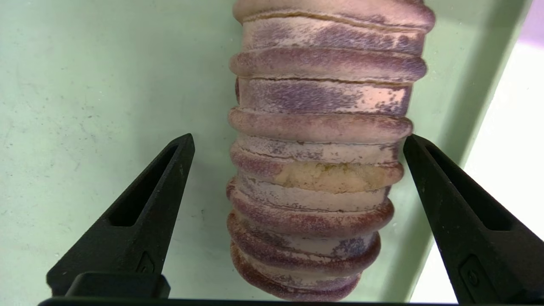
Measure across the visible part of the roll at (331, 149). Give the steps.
Real span ≈ 6.2 cm
Endpoints: (232, 145), (402, 152)
Span in the image = sqrt((402 - 232)^2 + (152 - 145)^2) = 170 px
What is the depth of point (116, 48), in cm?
12.2
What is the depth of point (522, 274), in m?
0.060
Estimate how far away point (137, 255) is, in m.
0.069
